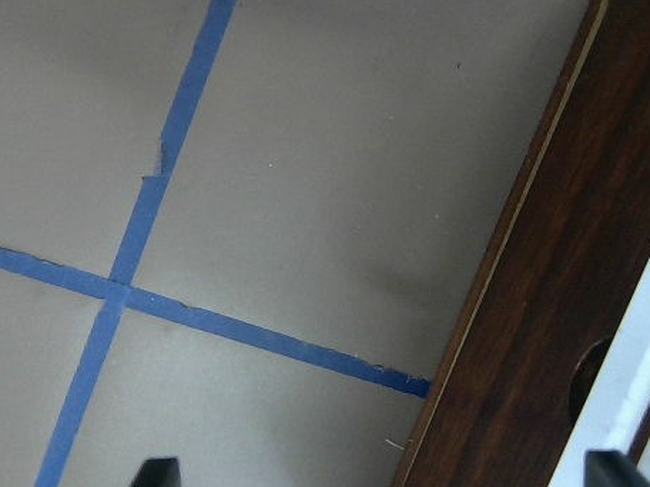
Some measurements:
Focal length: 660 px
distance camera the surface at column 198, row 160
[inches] roughly 11.4 in
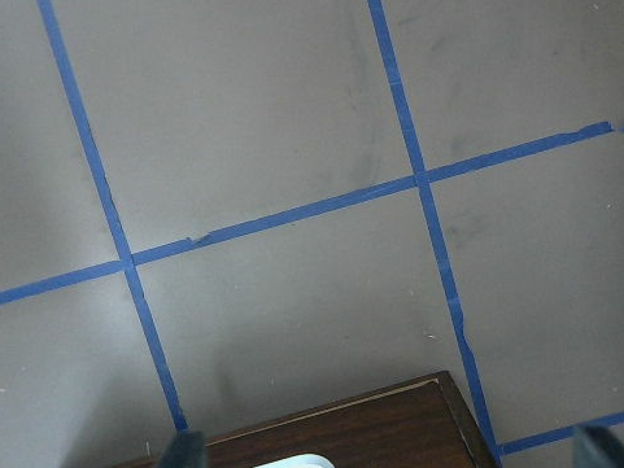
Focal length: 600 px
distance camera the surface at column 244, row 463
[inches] roughly 17.7 in
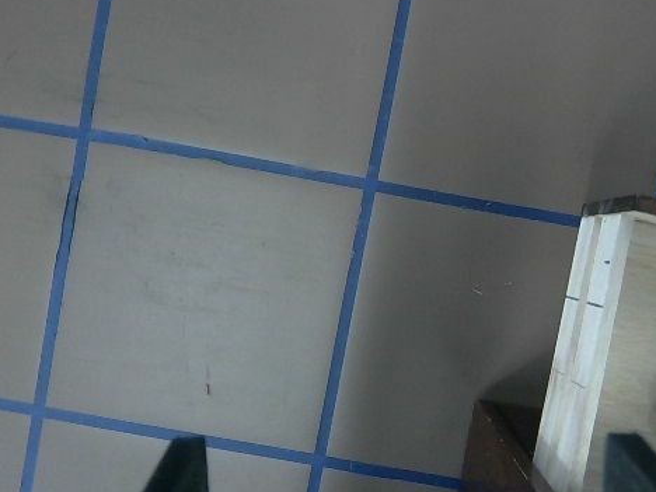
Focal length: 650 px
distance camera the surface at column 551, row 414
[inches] roughly 16.7 in
